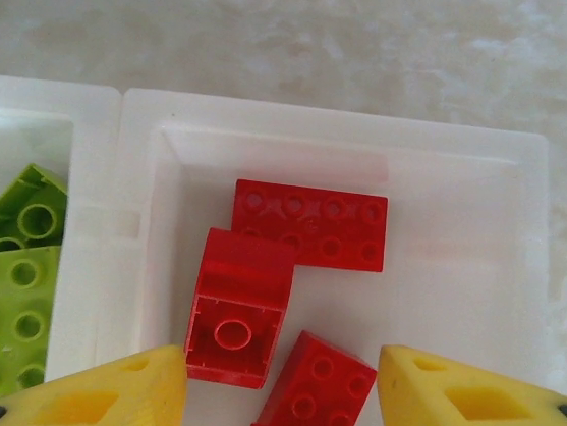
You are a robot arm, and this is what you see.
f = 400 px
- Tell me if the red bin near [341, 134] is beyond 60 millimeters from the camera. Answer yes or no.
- Yes
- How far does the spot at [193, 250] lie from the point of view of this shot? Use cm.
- 17.0 centimeters
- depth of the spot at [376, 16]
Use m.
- 0.199 meters
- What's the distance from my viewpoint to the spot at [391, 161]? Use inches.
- 4.8 inches
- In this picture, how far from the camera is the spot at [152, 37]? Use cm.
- 18.4 centimeters
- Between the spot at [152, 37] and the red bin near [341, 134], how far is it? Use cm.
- 12.3 centimeters
